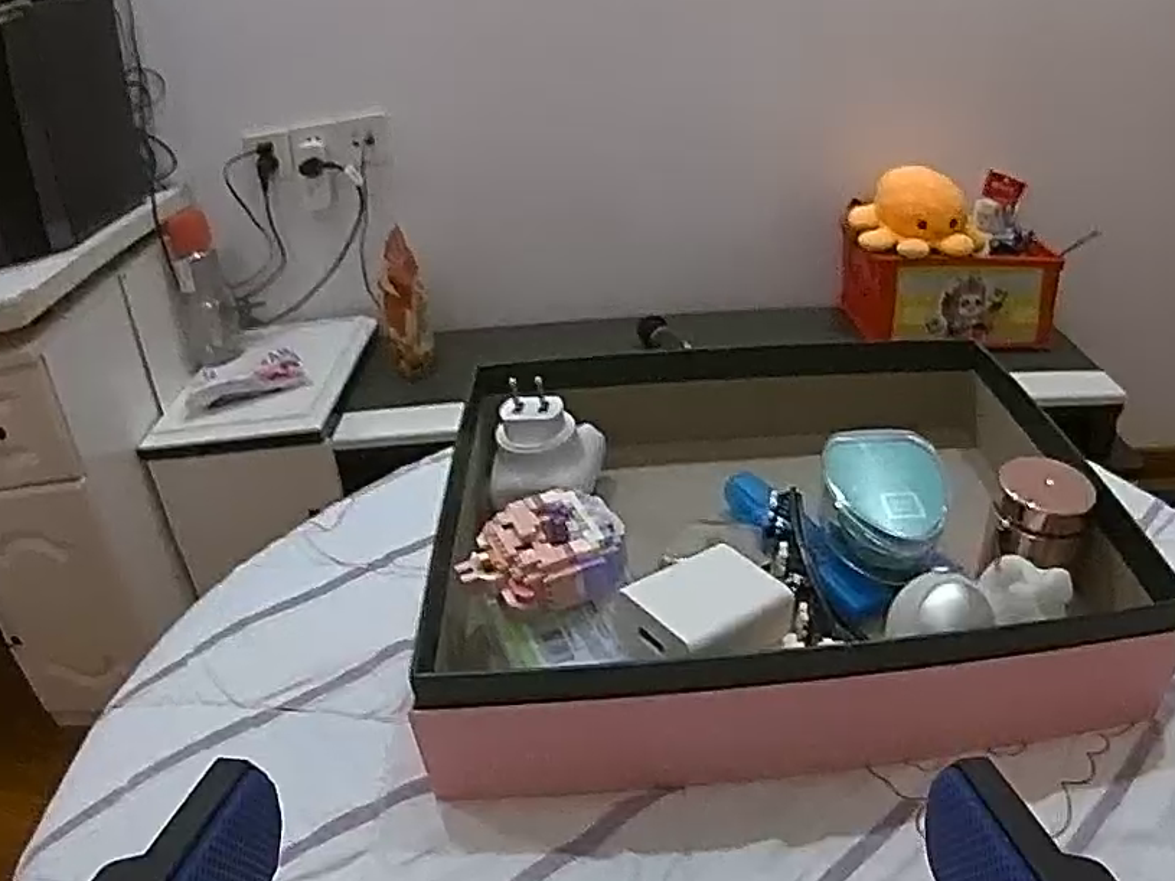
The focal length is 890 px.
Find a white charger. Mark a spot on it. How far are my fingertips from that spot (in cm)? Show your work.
Where the fingertips would meet: pixel (592, 753), depth ≈ 13.1 cm
White charger: pixel (715, 597), depth ≈ 29.4 cm
Ahead = object depth - fingertip depth = 29.4 - 13.1 = 16.3 cm
Right of the fingertips ≈ 4.1 cm
Down from the fingertips ≈ -1.0 cm
Distance = √(ahead² + right² + down²) = √(16.3² + 4.1² + (-1.0)²) = 16.8 cm
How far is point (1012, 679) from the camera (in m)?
0.277
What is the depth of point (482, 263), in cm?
142.1
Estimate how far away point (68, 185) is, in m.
1.026
